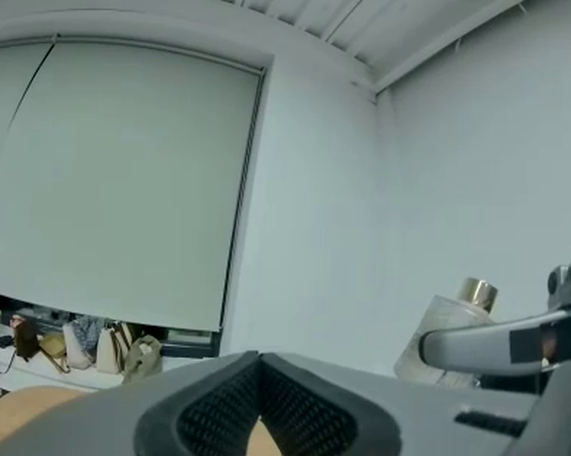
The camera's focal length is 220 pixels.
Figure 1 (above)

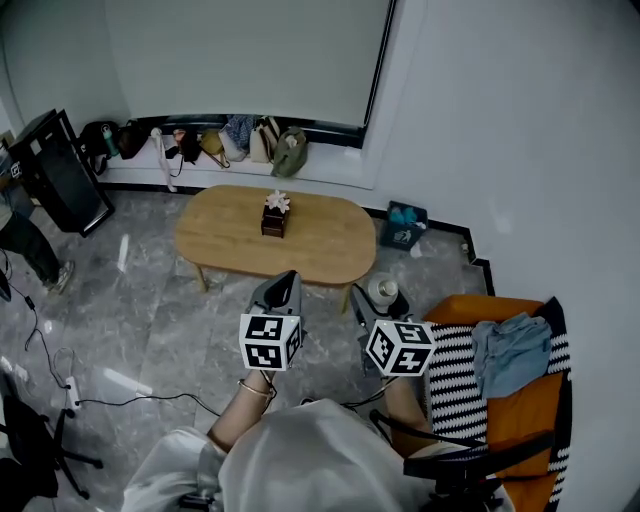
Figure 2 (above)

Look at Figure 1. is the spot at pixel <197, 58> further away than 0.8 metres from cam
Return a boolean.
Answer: True
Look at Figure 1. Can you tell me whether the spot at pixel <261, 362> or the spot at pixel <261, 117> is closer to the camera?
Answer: spot at pixel <261, 362>
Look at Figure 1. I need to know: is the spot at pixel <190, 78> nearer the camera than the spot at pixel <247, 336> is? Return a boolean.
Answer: False
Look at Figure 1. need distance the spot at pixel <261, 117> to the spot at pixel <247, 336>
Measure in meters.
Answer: 1.41
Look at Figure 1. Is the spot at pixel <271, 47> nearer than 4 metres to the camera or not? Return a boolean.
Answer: True
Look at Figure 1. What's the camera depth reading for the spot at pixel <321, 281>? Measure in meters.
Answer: 1.39
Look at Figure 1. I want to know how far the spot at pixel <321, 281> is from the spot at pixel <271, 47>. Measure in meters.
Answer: 1.84
